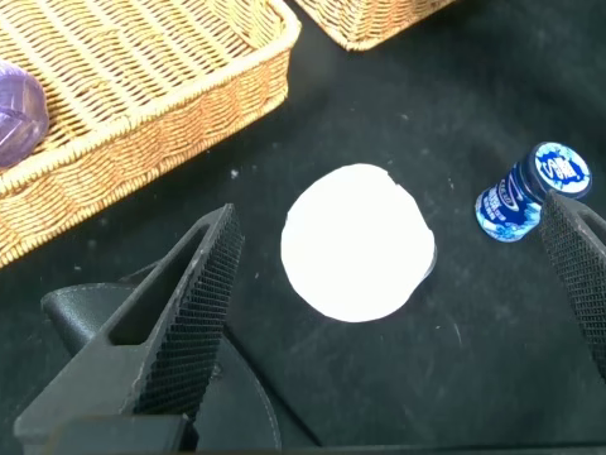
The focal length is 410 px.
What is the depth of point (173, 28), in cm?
32.6
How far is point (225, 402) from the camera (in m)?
0.21
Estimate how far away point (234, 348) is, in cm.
23.3
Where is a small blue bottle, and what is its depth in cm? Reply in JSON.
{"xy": [551, 169], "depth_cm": 27.2}
